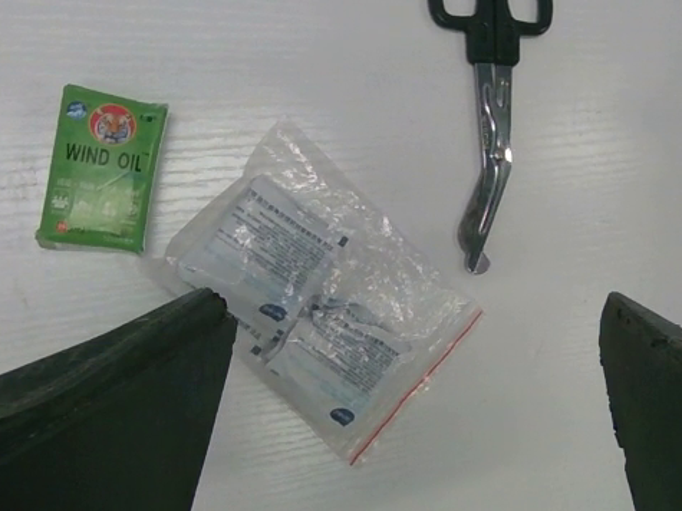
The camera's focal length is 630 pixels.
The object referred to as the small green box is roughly 5.5 centimeters long.
